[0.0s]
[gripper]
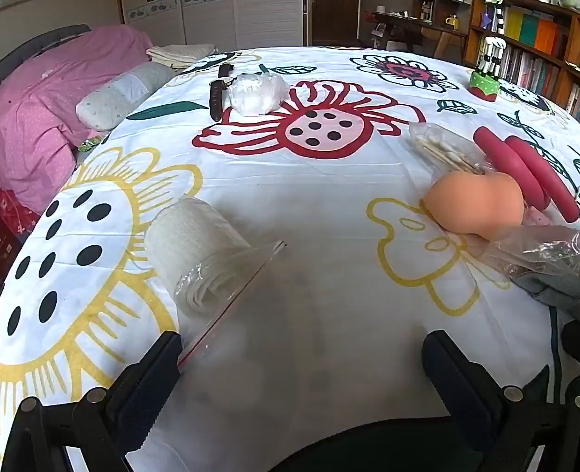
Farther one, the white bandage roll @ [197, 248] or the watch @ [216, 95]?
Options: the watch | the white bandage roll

the watch

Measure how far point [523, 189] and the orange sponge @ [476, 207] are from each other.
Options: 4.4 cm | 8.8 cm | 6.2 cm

6.2 cm

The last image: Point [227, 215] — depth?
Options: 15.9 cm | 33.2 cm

15.9 cm

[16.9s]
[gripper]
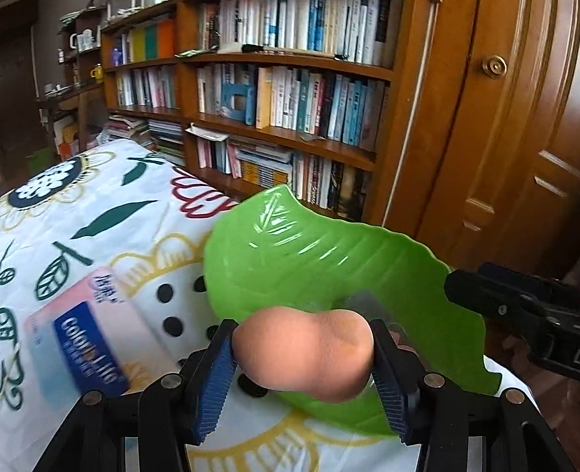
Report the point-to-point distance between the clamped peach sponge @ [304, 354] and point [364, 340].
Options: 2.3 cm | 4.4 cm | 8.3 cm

2.3 cm

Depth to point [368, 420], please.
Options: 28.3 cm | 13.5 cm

13.5 cm

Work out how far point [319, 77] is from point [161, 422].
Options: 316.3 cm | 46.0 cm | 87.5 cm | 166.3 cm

87.5 cm

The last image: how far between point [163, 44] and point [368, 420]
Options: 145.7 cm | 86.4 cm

145.7 cm

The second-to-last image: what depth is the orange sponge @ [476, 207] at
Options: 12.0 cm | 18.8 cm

12.0 cm

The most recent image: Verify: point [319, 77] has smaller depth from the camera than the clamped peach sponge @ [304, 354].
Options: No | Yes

No

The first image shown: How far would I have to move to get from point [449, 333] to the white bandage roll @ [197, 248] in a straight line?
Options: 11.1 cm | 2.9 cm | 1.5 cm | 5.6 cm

11.1 cm

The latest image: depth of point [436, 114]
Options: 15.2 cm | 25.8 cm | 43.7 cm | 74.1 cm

74.1 cm

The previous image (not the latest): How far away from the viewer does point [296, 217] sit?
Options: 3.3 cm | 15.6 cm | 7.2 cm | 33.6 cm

15.6 cm

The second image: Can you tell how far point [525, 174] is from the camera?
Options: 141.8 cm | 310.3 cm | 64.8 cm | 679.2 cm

64.8 cm

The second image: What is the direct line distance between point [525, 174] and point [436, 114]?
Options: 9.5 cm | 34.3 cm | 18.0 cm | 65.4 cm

34.3 cm

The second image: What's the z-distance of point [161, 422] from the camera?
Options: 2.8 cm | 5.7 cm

5.7 cm

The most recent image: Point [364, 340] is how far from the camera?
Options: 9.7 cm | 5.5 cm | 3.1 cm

9.7 cm

